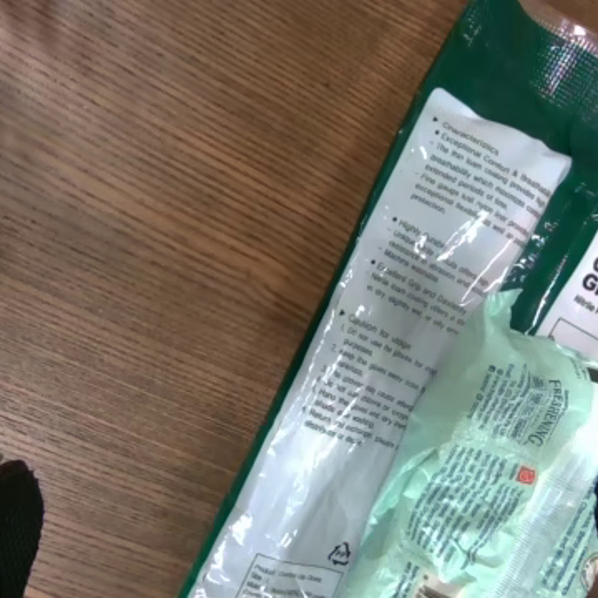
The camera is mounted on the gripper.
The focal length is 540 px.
Along the approach direction, how far must the gripper still advance to reach the smaller pale packet, in millimeters? -> 49 mm.
How far do I shift left or right to line up with the smaller pale packet, in millimeters? -> Right by 57 mm.
